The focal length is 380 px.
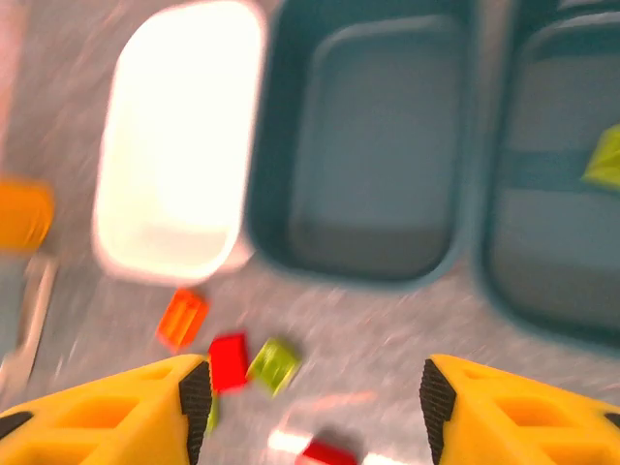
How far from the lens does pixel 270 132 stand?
312 mm

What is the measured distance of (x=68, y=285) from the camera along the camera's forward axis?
1.491ft

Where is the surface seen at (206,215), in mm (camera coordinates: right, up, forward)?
(-108, 14, 383)

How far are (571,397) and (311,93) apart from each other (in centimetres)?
32.8

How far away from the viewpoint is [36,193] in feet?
1.554

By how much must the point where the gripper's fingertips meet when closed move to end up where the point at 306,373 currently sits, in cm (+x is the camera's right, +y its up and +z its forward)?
(-0.7, -8.9, 23.1)

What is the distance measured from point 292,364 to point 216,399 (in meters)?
0.099

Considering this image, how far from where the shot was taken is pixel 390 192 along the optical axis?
1.028 ft

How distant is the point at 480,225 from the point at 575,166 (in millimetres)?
98

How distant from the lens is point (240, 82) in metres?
0.386

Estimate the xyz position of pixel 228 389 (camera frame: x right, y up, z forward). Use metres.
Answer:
(-0.078, -0.146, 0.342)

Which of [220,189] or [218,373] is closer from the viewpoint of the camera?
[218,373]

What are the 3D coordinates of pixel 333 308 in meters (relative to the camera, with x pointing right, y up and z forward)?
(0.017, -0.067, 0.323)

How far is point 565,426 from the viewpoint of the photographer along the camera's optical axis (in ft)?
0.205

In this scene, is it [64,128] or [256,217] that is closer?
[256,217]

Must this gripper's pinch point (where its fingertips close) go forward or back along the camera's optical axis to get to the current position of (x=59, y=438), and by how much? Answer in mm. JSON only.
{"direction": "back", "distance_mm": 37}

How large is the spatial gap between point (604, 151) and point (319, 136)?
0.213 metres

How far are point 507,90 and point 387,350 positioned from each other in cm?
21.8

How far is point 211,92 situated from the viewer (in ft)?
1.311

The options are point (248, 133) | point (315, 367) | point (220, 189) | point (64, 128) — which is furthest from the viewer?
point (64, 128)

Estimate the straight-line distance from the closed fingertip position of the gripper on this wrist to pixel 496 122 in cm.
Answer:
20.5

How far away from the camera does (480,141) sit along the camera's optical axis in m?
0.230

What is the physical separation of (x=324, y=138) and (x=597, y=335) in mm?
249

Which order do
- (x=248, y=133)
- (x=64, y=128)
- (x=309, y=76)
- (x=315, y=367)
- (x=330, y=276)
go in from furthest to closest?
(x=64, y=128)
(x=309, y=76)
(x=315, y=367)
(x=248, y=133)
(x=330, y=276)

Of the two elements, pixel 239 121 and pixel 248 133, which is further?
pixel 239 121

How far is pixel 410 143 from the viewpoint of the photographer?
0.312m

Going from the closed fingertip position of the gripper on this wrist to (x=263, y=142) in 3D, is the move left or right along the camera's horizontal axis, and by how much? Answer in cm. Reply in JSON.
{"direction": "left", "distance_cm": 4.1}
